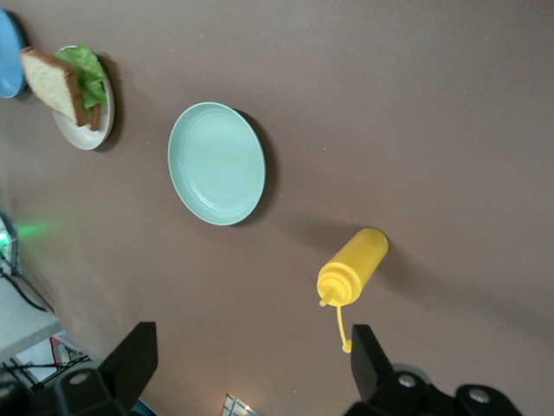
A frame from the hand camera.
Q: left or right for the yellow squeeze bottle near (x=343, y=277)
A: Should be right.
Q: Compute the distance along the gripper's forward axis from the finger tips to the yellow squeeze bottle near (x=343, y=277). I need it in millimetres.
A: Approximately 169 mm.
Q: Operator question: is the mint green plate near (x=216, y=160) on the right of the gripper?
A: No
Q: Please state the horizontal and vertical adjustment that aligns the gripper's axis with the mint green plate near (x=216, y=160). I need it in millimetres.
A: The alignment correction needed for the mint green plate near (x=216, y=160) in gripper coordinates is 89 mm to the left and 94 mm up.
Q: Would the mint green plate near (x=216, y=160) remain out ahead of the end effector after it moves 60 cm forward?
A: No
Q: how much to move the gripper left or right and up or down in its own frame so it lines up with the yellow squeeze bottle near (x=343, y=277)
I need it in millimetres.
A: Move 77 mm to the right and 28 mm down.
